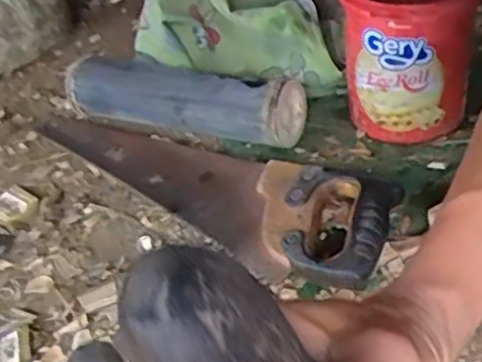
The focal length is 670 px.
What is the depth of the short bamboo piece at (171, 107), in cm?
77.4
